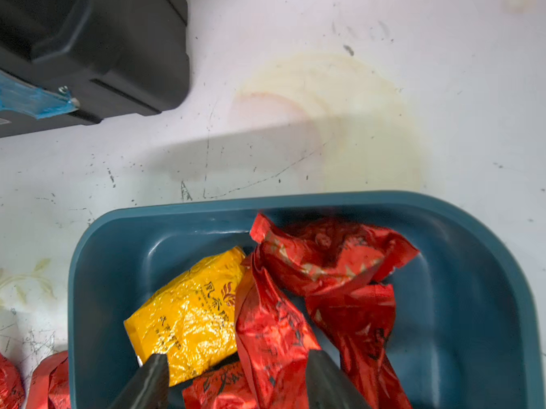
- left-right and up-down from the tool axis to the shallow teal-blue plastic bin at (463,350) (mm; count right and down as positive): (+126, +44)
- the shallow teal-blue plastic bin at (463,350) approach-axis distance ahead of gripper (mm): 41
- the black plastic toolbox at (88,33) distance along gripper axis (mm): 84
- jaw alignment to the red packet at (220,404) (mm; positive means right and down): (-9, +92)
